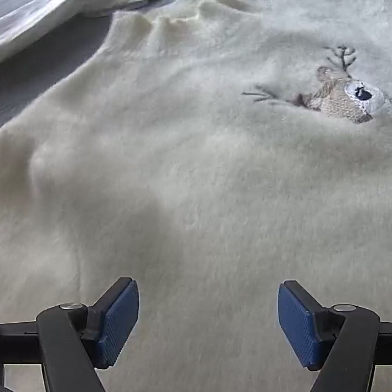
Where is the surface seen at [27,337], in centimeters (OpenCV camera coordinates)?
(-4.1, 3.4, 9.1)

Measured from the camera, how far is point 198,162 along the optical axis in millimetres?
241

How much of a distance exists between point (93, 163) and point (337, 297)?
0.527ft

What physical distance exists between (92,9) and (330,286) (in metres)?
0.338

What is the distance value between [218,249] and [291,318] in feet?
0.291

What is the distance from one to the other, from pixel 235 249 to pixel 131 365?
0.248 feet

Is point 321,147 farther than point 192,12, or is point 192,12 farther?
point 192,12

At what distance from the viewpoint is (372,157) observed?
22.6 cm

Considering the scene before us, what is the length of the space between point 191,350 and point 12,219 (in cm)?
13.7

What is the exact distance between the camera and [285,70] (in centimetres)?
28.4

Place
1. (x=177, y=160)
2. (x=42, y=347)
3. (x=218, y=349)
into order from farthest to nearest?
(x=177, y=160)
(x=218, y=349)
(x=42, y=347)

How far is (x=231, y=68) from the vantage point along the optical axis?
0.291 meters

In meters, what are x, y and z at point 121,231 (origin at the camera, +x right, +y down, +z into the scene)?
(-0.040, 0.019, 0.220)

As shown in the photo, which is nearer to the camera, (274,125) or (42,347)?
(42,347)

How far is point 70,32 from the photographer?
1.189 feet

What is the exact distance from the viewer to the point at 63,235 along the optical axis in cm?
22.5

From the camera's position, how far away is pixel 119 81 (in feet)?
0.974

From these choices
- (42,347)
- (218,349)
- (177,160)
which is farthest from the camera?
(177,160)

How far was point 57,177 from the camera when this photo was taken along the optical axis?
0.810 feet

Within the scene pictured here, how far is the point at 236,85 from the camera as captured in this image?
0.915 feet

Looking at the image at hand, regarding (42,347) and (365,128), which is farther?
(365,128)

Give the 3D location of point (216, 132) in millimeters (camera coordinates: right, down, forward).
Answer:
(12, -39, 254)

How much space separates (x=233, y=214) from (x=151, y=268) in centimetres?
5.1
